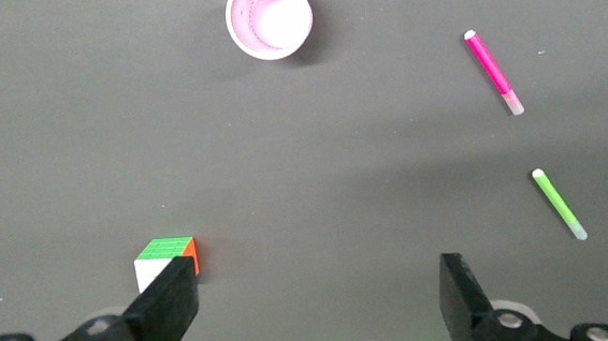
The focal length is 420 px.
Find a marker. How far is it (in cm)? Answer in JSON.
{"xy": [473, 39], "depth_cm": 53.5}
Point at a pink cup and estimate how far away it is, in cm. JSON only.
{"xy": [268, 8], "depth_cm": 52.4}
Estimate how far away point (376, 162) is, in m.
0.583
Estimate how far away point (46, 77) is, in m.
0.547
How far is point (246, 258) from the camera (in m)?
0.615
